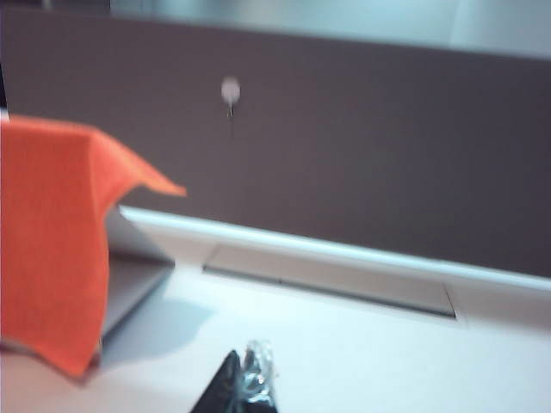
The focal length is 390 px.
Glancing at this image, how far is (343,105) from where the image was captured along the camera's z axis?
59.0 cm

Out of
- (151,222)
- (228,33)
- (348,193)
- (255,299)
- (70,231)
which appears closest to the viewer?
(70,231)

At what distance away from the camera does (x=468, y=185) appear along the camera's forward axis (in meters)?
0.598

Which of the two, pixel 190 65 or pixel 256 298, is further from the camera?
pixel 190 65

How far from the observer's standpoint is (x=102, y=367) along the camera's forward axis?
39.8cm

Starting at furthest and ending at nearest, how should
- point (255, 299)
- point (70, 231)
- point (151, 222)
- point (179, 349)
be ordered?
1. point (151, 222)
2. point (255, 299)
3. point (179, 349)
4. point (70, 231)

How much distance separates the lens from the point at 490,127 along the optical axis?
564mm

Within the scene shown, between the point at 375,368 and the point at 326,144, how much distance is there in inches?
13.06

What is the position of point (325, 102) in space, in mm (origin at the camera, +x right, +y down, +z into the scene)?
(67, -155, 594)

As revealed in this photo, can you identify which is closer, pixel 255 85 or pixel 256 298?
pixel 256 298

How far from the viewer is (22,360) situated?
1.294ft

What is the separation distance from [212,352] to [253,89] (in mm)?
384

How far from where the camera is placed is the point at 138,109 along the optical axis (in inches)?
25.70

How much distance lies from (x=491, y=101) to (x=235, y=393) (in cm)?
58.7

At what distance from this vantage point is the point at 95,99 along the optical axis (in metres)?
0.660

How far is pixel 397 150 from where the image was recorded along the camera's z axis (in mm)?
599

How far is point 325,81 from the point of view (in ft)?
1.912

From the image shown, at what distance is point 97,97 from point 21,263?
378mm

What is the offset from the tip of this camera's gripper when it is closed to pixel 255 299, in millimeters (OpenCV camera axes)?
(-26, 92, 439)

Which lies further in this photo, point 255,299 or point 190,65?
point 190,65

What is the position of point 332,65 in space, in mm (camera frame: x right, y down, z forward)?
(76, -204, 574)

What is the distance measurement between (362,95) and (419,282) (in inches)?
12.05

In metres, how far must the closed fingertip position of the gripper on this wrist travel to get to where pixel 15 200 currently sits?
0.347

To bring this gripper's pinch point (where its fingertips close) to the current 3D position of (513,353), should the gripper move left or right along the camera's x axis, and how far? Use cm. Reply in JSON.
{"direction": "right", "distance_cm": 29.6}

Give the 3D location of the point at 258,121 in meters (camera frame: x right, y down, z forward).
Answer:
(-0.035, -0.133, 0.623)

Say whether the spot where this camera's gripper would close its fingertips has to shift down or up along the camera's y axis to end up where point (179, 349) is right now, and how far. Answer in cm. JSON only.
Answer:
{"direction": "down", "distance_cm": 12.2}

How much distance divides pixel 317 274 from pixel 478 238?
26.2cm
